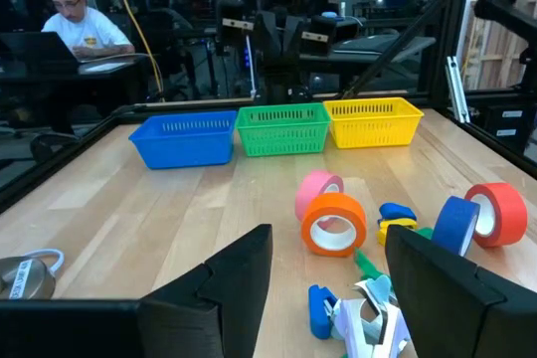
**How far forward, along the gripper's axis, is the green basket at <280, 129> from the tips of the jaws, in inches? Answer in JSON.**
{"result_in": 15.7}

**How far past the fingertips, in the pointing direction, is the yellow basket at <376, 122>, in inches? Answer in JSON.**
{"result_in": 16.6}

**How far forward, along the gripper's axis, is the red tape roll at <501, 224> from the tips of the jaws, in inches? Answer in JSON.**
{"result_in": 6.5}

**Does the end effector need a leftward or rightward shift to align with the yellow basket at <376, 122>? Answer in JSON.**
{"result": "right"}

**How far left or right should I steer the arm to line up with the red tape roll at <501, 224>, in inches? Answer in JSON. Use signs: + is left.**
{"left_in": -6.9}

